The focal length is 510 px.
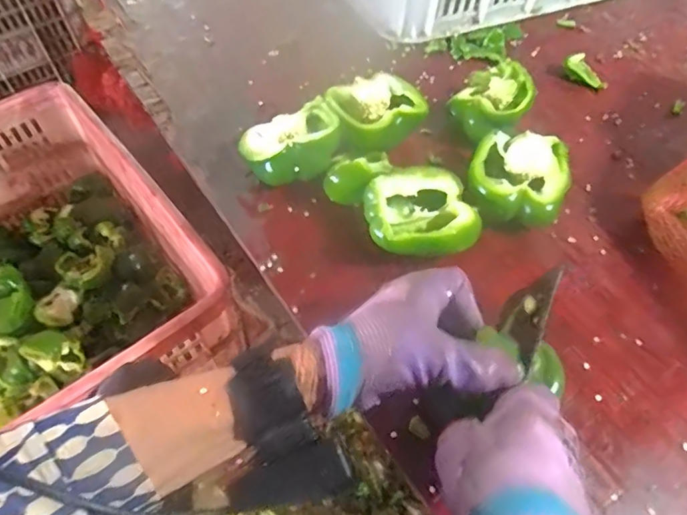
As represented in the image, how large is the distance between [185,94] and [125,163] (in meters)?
0.204

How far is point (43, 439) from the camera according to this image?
245mm

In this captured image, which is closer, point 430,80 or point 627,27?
point 430,80

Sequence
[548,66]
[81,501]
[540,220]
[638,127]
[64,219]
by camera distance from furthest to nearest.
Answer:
1. [64,219]
2. [548,66]
3. [638,127]
4. [540,220]
5. [81,501]

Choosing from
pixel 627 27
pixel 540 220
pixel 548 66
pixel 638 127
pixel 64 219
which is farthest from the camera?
pixel 64 219

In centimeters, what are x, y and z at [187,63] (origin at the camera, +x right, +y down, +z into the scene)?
(-18.4, -22.9, 60.4)

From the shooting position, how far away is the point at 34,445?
0.797 ft

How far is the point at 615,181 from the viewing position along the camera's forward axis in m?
0.530

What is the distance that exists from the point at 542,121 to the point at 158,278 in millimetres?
588

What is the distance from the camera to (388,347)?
29.3 cm

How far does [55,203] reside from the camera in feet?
3.088

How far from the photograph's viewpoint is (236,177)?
49.0 cm

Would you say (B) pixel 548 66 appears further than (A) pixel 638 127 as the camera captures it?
Yes

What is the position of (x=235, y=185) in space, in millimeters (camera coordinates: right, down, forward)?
(-103, -68, 486)

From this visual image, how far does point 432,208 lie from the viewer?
0.442 m

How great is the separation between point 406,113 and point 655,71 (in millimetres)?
405

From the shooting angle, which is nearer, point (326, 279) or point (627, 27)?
point (326, 279)

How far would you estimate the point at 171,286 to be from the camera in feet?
2.624

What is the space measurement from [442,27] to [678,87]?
0.311 metres

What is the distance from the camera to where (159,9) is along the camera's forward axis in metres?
0.695

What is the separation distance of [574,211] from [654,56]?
0.370 meters

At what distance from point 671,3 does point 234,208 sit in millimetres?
805

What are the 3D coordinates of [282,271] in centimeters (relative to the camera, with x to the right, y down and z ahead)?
(-5.1, 1.2, 43.3)
